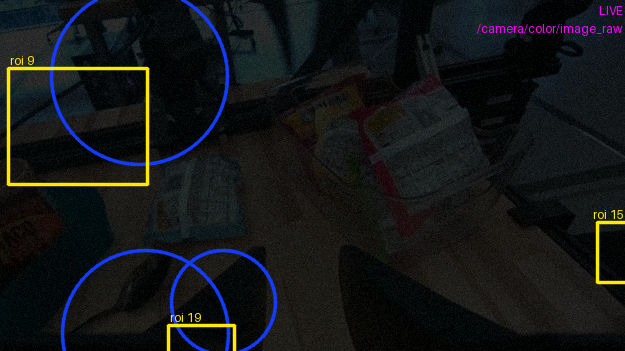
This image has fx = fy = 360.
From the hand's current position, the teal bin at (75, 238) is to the left.
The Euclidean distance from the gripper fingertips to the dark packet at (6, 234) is 13.1 inches.
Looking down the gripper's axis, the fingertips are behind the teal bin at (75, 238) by 9.0 inches.
